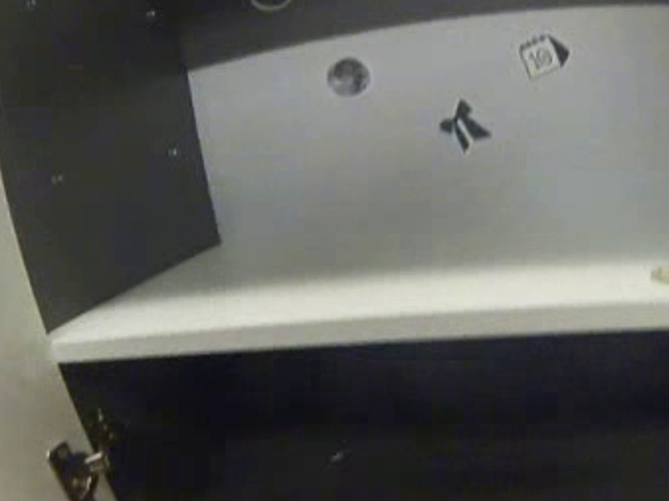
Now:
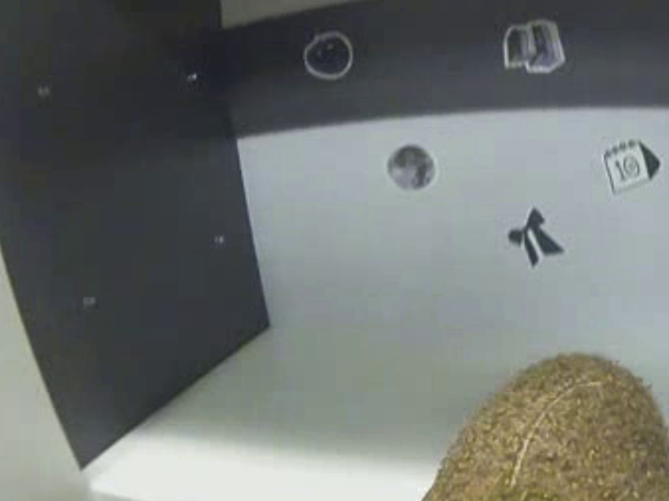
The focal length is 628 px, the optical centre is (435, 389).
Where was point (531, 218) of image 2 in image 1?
[459, 109]
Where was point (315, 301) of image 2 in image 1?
[262, 208]
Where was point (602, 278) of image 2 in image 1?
[528, 153]
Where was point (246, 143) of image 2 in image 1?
[196, 75]
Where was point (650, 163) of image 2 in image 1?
[560, 52]
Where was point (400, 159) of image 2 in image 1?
[338, 71]
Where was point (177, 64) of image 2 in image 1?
[139, 2]
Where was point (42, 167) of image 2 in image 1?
[28, 61]
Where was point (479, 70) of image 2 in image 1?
out of view
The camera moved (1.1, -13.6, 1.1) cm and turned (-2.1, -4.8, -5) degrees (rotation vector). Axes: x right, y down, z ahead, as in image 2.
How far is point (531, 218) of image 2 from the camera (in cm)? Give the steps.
Match in image 1: (459, 109)
Lens distortion: too large to triangulate
Estimated depth ≈ 46.8 cm
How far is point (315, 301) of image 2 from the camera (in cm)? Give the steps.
Match in image 1: (262, 208)
Lens distortion: too large to triangulate
Estimated depth ≈ 55.4 cm
